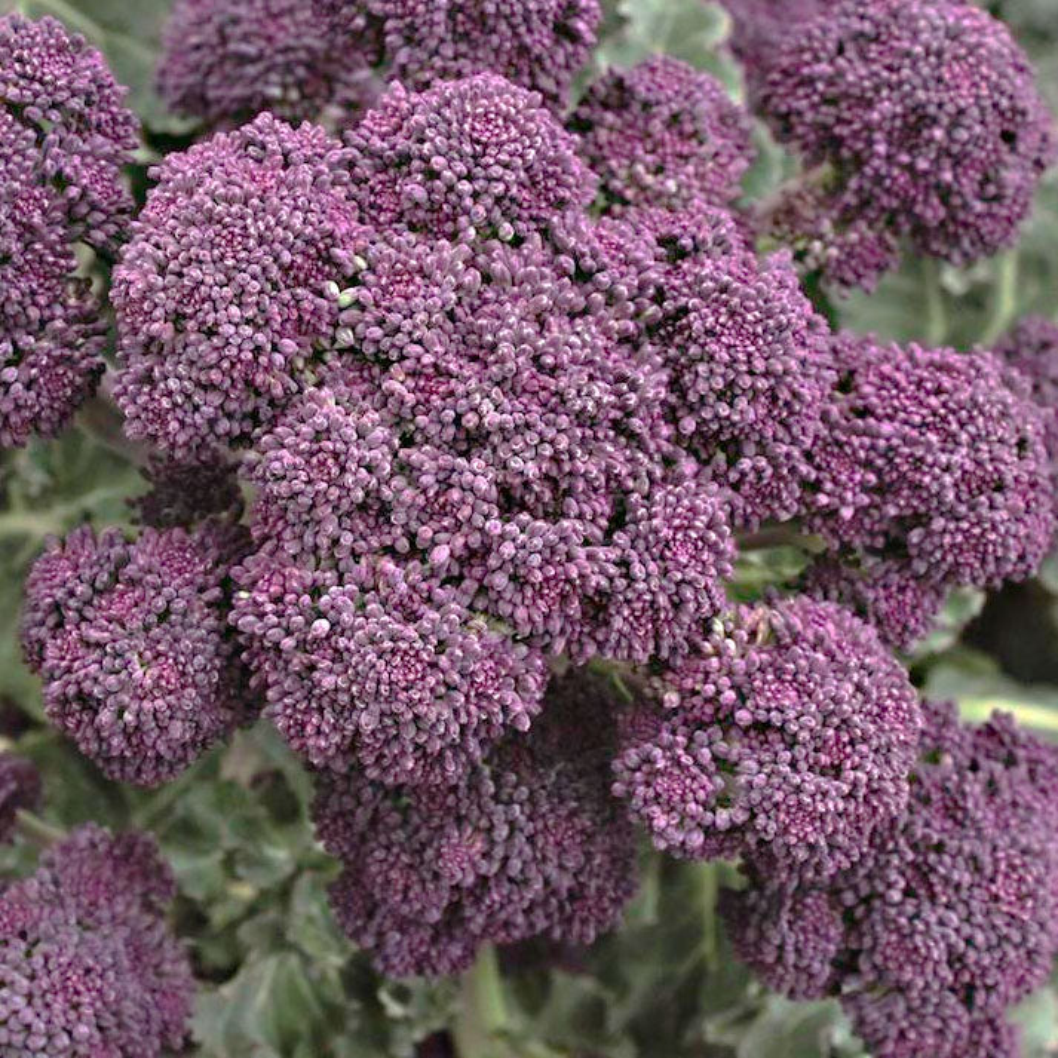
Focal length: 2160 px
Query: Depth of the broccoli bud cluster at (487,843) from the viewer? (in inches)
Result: 11.7
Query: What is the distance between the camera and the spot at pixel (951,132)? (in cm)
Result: 30.8
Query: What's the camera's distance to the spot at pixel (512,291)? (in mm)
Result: 283
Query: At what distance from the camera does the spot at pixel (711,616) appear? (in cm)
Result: 28.8
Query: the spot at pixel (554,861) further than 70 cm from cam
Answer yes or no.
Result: No
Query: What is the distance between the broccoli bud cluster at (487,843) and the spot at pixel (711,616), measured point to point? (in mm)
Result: 45
